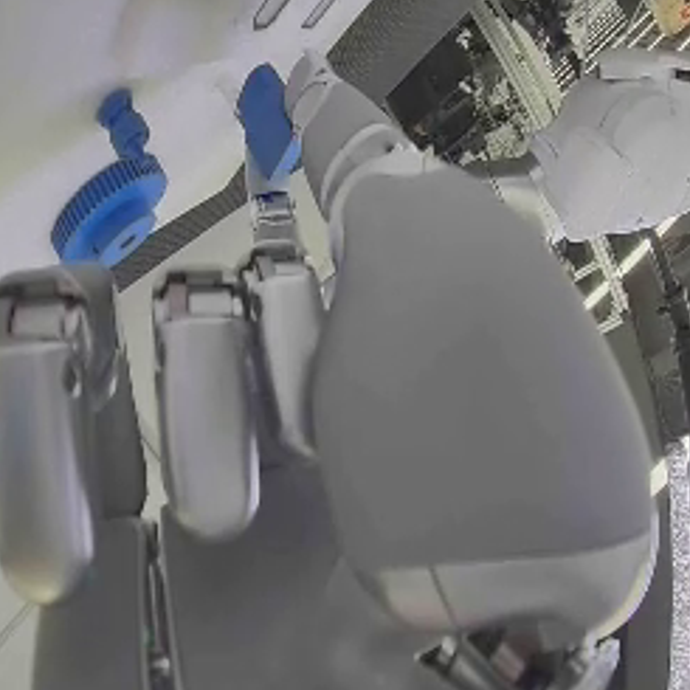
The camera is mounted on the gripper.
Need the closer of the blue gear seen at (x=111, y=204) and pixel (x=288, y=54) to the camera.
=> blue gear seen at (x=111, y=204)
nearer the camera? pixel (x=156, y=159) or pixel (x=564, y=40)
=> pixel (x=156, y=159)
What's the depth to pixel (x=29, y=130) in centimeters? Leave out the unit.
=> 9
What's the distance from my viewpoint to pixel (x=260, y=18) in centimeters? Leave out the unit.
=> 13
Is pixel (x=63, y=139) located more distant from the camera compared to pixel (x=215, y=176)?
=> no
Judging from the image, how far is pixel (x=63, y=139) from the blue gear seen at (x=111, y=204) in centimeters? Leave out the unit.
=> 5
